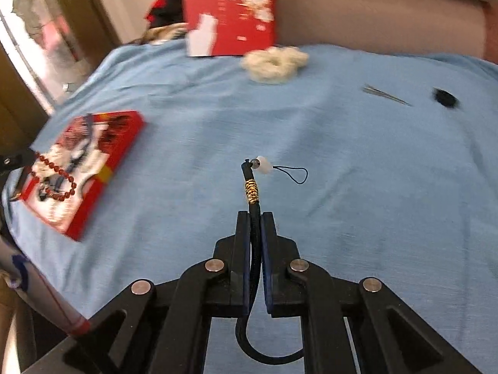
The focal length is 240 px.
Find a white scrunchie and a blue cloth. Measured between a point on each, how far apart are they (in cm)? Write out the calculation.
White scrunchie: pixel (274, 64), depth ≈ 42.1 cm
Blue cloth: pixel (370, 180), depth ≈ 25.2 cm
Difference in the image plane ≈ 22.3 cm
Depth difference = 42.1 − 25.2 = 16.9 cm
Distance = √(difference in the image plane² + depth difference²) = √(22.3² + 16.9²) = 28.0 cm
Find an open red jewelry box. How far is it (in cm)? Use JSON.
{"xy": [123, 137], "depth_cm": 37.0}
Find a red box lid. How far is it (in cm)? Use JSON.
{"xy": [232, 10], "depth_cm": 46.6}
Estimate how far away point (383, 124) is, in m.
0.30
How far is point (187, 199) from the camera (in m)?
0.29
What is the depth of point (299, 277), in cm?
7.1
